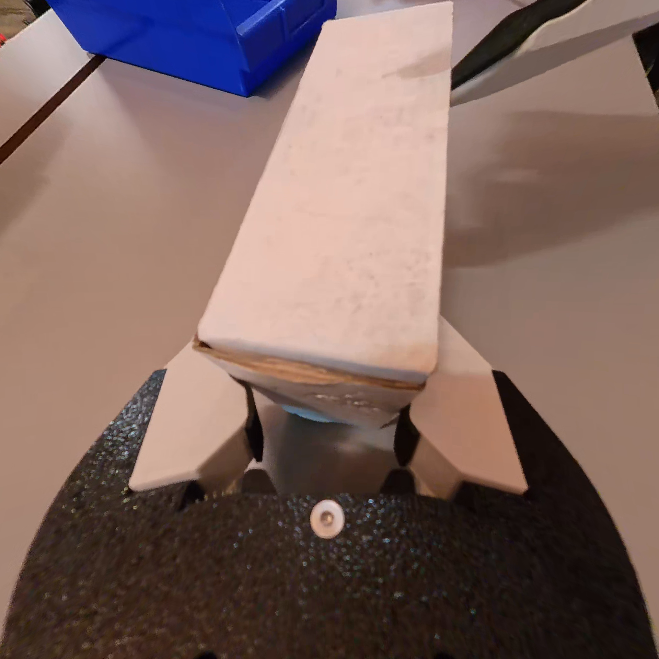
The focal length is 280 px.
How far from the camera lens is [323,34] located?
0.107m

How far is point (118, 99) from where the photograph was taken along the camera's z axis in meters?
0.301

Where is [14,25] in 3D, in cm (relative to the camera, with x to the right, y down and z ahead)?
(-248.5, -239.6, 218.2)

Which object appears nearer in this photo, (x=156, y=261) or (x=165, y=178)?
(x=156, y=261)

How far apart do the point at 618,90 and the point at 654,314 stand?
0.768ft

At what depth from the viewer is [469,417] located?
0.242 feet

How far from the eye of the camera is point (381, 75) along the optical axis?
9.1cm

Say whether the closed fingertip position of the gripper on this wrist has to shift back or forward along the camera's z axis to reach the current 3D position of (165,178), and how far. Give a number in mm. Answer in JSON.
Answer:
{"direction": "forward", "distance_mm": 91}

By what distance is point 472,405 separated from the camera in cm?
7.7

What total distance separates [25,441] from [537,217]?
0.358m

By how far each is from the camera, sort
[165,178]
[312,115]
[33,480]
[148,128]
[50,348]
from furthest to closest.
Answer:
[148,128], [165,178], [50,348], [33,480], [312,115]

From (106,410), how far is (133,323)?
5.7 centimetres

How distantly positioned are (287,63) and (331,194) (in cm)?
35.3

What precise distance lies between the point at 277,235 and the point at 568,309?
0.616 ft

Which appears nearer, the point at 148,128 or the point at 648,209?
the point at 648,209

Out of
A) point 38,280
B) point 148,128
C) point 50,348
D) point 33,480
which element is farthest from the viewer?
point 148,128

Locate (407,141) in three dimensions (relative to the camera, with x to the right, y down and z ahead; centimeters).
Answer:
(2.2, -5.3, 7.8)

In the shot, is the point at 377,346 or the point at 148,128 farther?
the point at 148,128

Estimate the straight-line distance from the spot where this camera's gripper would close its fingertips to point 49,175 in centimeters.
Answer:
30.7

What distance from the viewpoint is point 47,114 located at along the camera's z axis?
11.77 inches

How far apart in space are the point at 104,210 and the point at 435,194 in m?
0.278

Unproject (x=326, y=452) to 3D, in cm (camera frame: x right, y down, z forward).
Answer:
(-0.2, 6.5, 14.6)

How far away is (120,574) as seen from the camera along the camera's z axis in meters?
0.044

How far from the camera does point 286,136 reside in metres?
0.086

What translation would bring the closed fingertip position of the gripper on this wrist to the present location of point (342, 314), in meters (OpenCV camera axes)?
(0.003, 0.011, -0.093)

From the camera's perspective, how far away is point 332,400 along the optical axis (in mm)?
78

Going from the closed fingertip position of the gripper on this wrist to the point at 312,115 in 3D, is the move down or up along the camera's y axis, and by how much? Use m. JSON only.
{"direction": "up", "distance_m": 0.054}
